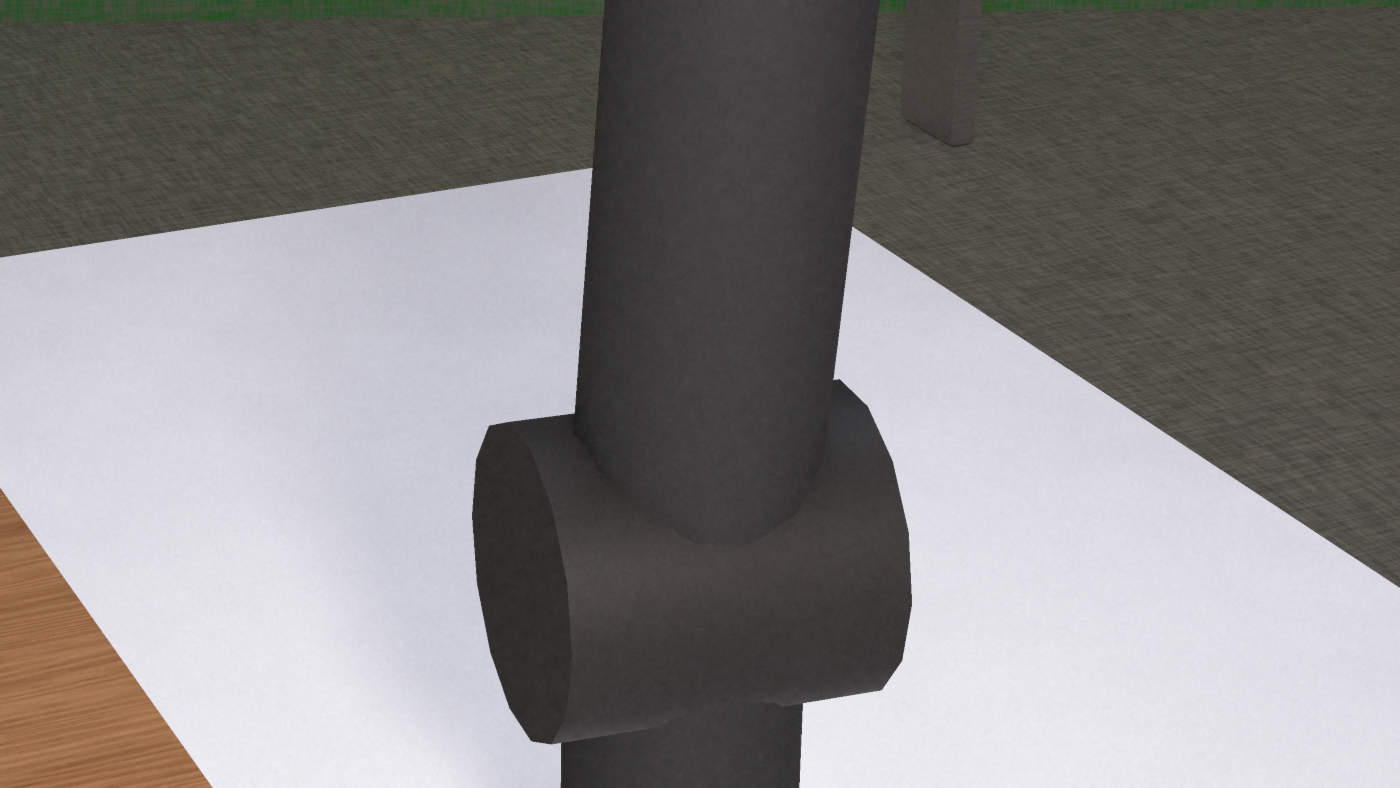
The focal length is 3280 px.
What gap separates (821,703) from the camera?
0.862 metres

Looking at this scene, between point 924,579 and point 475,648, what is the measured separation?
0.435 ft

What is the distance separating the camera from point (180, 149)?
12.882 feet

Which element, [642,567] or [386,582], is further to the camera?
[386,582]

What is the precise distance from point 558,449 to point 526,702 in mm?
57

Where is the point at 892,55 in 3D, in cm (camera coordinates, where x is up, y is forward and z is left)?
(44.6, 432.6, -25.4)

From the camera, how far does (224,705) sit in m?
0.853

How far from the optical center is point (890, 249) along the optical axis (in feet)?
12.077

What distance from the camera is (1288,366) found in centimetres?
340.2

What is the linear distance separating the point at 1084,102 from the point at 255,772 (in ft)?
11.256

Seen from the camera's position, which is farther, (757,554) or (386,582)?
(386,582)

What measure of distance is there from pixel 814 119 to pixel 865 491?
0.090m

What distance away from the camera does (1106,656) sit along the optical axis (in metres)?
0.889

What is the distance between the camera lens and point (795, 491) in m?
0.632

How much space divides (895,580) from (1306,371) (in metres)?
2.813

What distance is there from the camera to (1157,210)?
3816 millimetres

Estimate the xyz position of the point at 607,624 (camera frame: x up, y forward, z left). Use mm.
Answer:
(-44, 622, 18)

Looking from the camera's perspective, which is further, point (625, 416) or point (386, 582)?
point (386, 582)

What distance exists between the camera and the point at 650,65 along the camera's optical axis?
579 mm

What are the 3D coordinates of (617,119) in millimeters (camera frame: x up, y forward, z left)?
(49, 591, 15)
